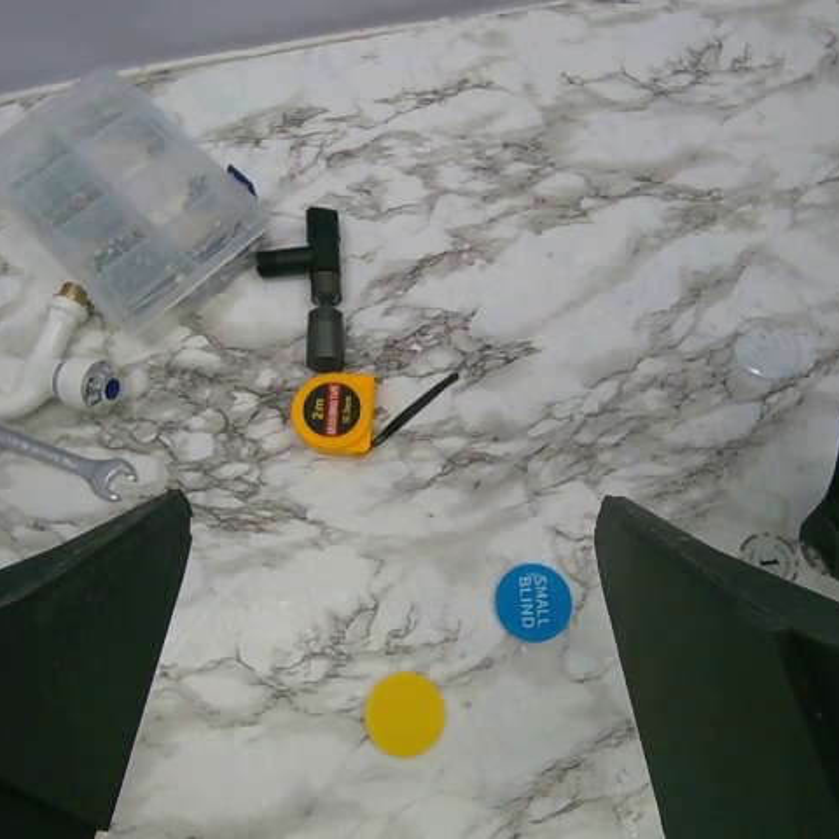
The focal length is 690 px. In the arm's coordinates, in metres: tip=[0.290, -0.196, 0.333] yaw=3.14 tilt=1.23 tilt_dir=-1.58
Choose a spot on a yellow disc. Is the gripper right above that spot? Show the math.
Yellow disc: at (406, 712)
Going straight down, the gripper lands at: (401, 624)
Error right in the image ≈ 0.003 m
Error up in the image ≈ -0.054 m
Image right, in the arm's axes = (cos(yaw), sin(yaw)) = (cos(3.14), sin(3.14)) = (-1.000, 0.002)
Image up, in the arm's axes = (-sin(yaw), cos(yaw)) = (-0.002, -1.000)
Move = error right × image right + error up × image up = 0.003 × (-1.000, 0.002) + (-0.054) × (-0.002, -1.000) = (-0.003, 0.054) m
New position = tip + move = (0.290, -0.196) + (-0.003, 0.054) = (0.287, -0.142) m
Length of the move = √((-0.003)² + 0.054²) = 0.054 m
Lined up (within 0.02 m)? 0.054 ≥ 0.02, so no
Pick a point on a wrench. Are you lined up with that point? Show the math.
Wrench: at (98, 472)
Going straight down, the gripper lands at: (401, 624)
Error right in the image ≈ -0.212 m
Error up in the image ≈ 0.102 m
Image right, in the arm's axes = (cos(yaw), sin(yaw)) = (cos(3.14), sin(3.14)) = (-1.000, 0.002)
Image up, in the arm's axes = (-sin(yaw), cos(yaw)) = (-0.002, -1.000)
Move = error right × image right + error up × image up = -0.212 × (-1.000, 0.002) + 0.102 × (-0.002, -1.000) = (0.212, -0.102) m
New position = tip + move = (0.290, -0.196) + (0.212, -0.102) = (0.502, -0.298) m
Length of the move = √(0.212² + (-0.102)²) = 0.235 m
Lined up (within 0.02 m)? 0.235 ≥ 0.02, so no
